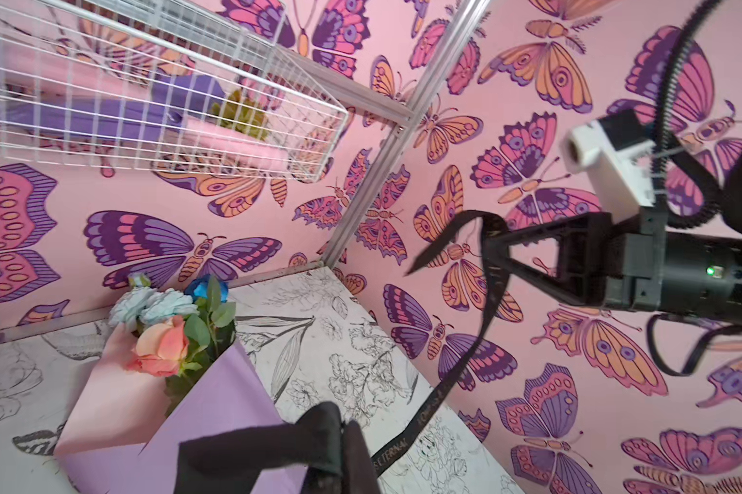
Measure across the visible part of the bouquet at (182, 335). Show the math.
Physical span ≈ 15.3 cm
Edge pixels: (131, 289), (212, 363)
Span in the image = √((212 - 131)² + (363 - 289)²) = 110 px
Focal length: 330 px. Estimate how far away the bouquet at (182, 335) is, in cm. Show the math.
Distance = focal length · physical span / span in the image = 330 · 15.3 / 110 = 45.9 cm
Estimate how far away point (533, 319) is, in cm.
64.3
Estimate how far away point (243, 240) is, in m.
0.646
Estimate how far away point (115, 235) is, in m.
0.457
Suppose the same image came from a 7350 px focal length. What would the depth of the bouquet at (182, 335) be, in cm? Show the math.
Distance = focal length · physical span / span in the image = 7350 · 15.3 / 110 = 1022.3 cm
